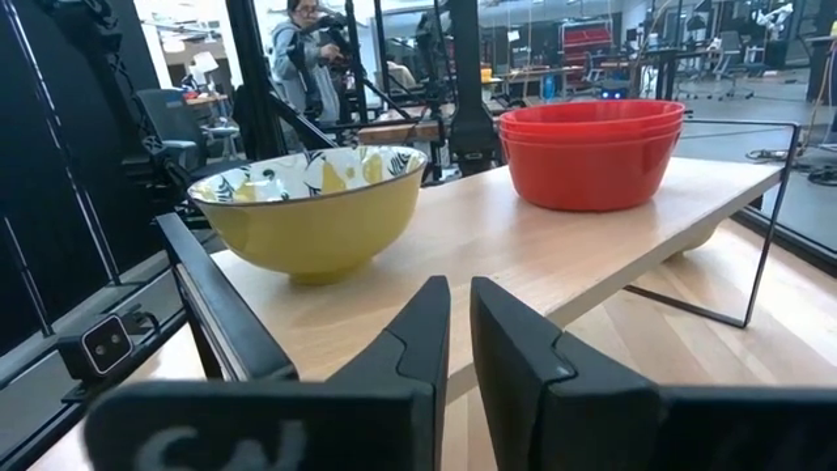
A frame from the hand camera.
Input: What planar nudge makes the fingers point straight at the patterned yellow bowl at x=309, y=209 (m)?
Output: 0.054 m to the left and 0.006 m up in the tool frame.
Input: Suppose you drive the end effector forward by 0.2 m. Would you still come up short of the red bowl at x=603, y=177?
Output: No.
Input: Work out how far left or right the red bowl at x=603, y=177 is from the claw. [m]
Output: Close to 0.101 m to the right.
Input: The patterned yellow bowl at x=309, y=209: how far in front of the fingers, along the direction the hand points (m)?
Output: 0.064 m or so.
